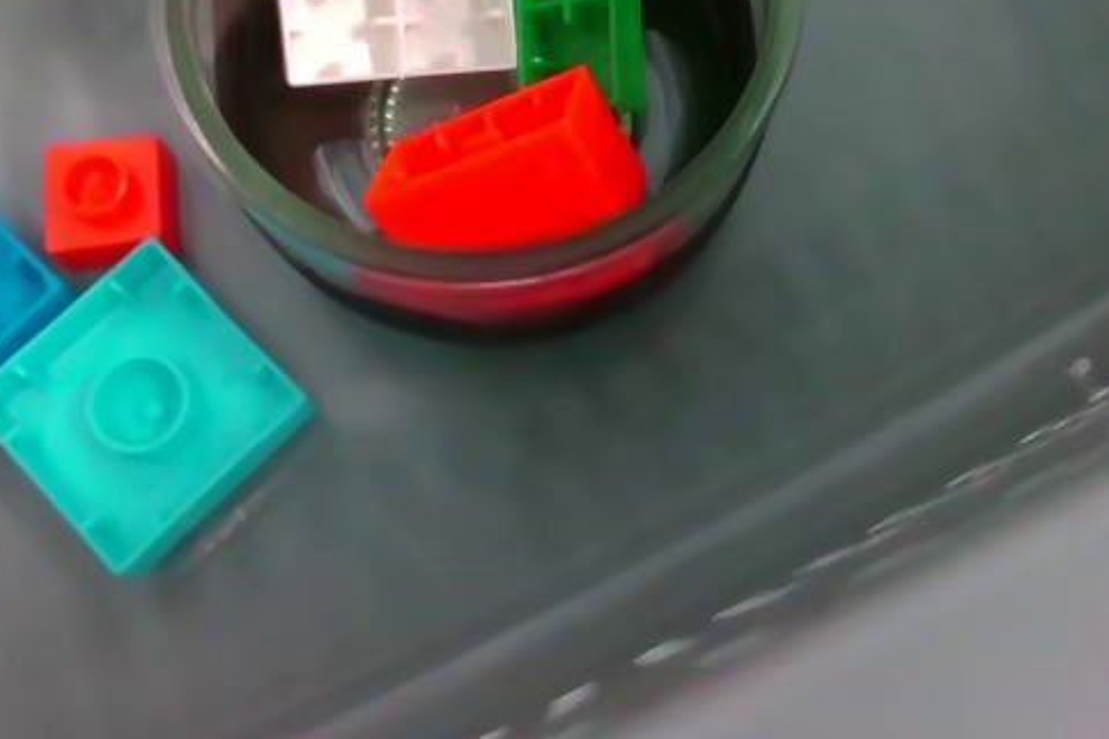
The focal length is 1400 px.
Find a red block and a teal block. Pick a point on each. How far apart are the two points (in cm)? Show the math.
Red block: pixel (109, 189), depth ≈ 19.3 cm
Teal block: pixel (138, 409), depth ≈ 18.4 cm
Offset in the image plane ≈ 3.0 cm
Depth offset = 19.3 - 18.4 = 0.9 cm
Straight-line distance = sqrt(offset in the image plane^2 + depth offset^2) = sqrt(3.0^2 + 0.9^2) = 3.1 cm
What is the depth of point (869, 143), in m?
0.20
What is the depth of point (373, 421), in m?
0.19
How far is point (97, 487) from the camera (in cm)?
18.2
